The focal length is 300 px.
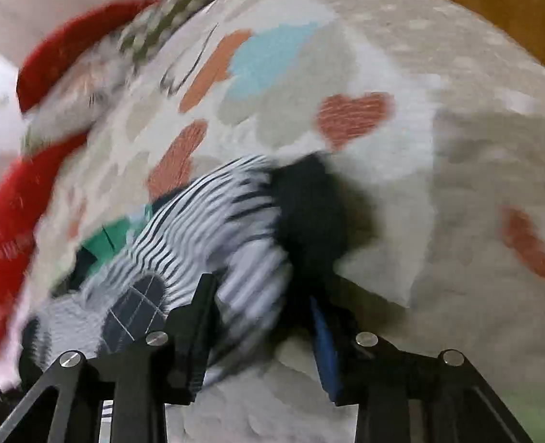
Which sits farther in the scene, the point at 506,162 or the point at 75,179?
the point at 75,179

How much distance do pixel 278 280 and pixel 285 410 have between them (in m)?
0.06

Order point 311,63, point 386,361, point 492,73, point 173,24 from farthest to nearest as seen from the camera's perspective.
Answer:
point 173,24, point 311,63, point 492,73, point 386,361

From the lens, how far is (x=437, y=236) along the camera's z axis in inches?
3.80

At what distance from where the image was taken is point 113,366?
0.07 meters

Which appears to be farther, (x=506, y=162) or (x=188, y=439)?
(x=188, y=439)

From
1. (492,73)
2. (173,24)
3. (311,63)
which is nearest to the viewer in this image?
(492,73)

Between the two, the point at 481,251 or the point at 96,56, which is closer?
the point at 481,251

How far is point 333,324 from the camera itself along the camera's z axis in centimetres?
8.6

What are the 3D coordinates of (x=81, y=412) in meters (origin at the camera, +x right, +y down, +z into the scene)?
(-0.045, 0.048, 0.049)

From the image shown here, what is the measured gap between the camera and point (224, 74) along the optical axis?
254mm

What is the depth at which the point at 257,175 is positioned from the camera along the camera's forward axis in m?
0.13

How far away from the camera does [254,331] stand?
0.335ft

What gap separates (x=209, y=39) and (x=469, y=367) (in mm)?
421

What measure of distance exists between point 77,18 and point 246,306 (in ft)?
3.41

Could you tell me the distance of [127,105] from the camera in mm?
504

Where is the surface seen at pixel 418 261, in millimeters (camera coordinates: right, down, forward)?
(53, 15, 98)

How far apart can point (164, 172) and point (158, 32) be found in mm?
514

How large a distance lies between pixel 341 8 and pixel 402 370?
0.803 feet

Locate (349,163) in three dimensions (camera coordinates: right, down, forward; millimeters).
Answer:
(36, -27, 133)

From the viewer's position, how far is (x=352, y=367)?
0.07 meters

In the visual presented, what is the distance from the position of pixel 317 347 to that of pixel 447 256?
54mm

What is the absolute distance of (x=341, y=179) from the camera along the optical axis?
0.13 m
